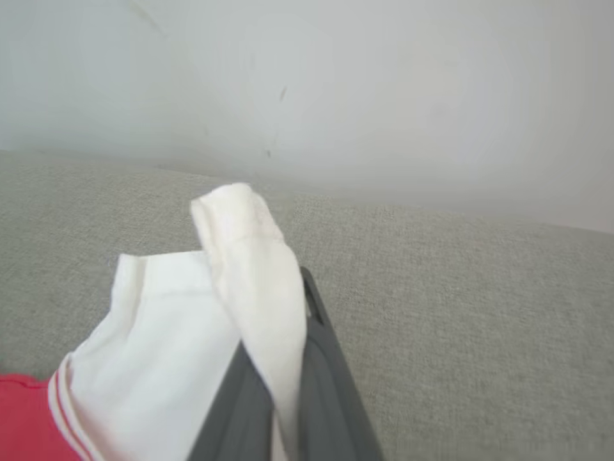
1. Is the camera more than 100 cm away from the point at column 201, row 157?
No
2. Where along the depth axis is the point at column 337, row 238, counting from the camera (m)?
0.248 m.
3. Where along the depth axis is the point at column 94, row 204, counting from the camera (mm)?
The point at column 94, row 204 sits about 265 mm away.
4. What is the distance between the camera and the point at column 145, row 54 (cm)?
Its depth is about 37.6 cm.
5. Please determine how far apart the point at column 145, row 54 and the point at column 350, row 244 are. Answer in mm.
Best guess: 351 mm.
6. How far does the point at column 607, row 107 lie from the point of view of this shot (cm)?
30.0 cm from the camera.
